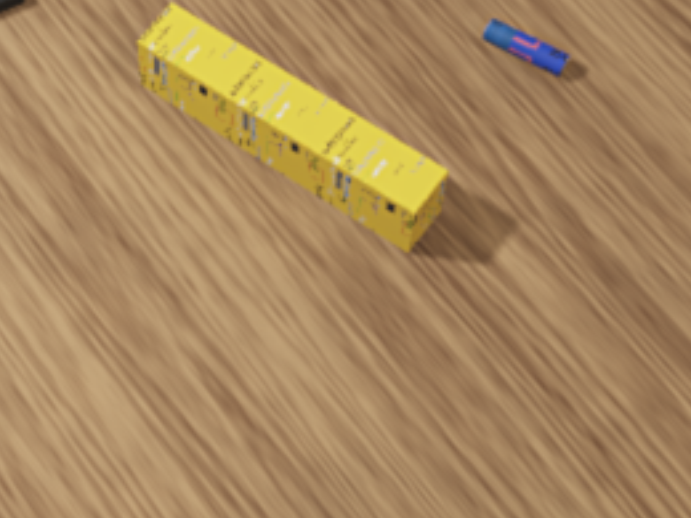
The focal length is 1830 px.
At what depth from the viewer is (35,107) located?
3.503ft

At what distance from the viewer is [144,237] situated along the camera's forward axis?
1.033 meters

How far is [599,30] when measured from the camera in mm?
1110

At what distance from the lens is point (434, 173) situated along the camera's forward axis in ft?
3.301

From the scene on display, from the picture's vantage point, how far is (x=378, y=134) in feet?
3.332

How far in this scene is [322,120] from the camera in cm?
101.8

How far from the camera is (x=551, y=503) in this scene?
978mm
